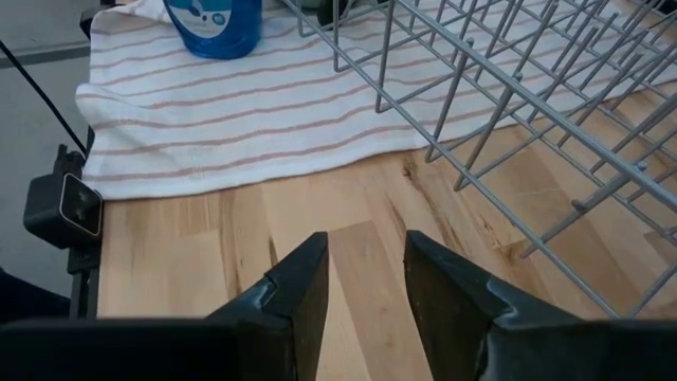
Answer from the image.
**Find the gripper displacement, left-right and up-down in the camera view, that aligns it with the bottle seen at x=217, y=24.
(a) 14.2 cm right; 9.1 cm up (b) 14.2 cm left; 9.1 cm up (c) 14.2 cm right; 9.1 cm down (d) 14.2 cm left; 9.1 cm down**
b

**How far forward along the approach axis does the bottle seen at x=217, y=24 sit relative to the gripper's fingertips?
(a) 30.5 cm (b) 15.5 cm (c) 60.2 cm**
a

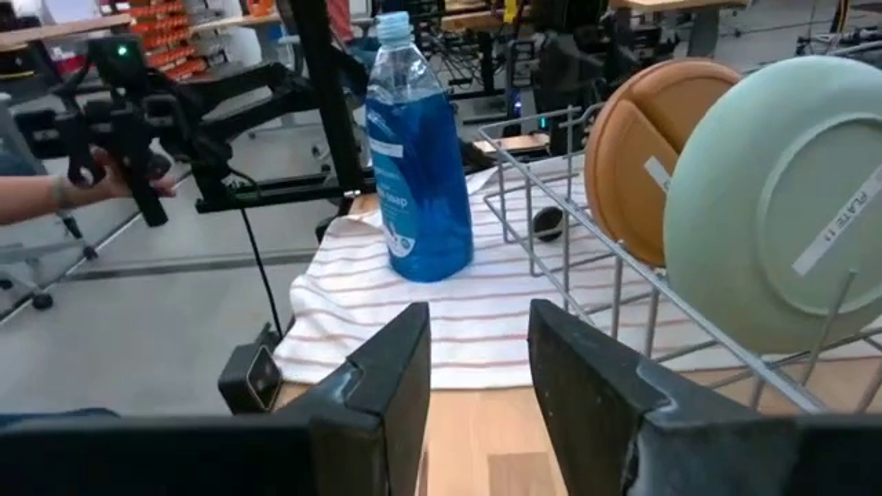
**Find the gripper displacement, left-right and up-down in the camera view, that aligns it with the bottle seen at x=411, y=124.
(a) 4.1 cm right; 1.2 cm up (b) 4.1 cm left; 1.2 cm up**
b

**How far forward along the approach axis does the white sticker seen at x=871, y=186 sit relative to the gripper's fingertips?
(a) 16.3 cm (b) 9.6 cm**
a

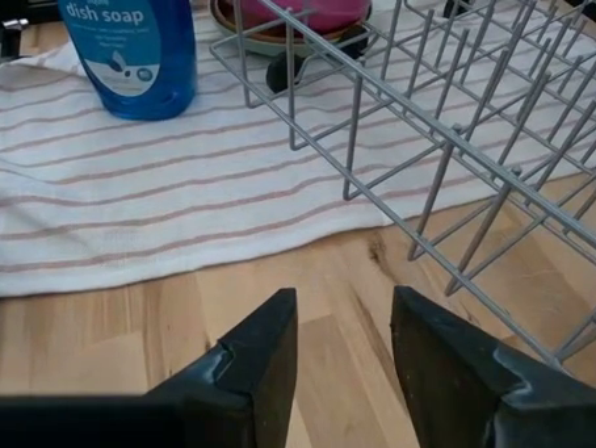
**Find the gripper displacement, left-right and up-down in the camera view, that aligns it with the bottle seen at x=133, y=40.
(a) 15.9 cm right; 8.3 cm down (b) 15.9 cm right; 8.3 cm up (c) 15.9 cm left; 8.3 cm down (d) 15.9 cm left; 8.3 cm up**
d

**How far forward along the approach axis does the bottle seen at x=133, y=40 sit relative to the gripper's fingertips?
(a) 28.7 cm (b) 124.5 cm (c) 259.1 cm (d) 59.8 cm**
a

